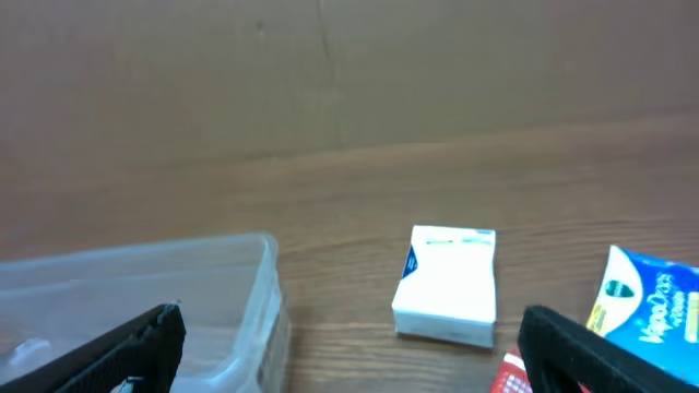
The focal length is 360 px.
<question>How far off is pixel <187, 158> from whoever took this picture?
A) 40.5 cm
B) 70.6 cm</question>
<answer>B</answer>
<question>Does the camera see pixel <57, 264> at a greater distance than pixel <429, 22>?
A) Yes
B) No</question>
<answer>B</answer>
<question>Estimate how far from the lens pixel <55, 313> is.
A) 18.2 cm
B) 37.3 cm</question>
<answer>B</answer>
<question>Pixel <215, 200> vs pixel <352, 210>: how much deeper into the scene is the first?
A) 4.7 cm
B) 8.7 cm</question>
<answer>B</answer>
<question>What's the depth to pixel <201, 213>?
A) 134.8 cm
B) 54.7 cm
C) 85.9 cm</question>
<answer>B</answer>
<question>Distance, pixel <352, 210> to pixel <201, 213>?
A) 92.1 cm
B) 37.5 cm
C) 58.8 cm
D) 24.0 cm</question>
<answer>D</answer>
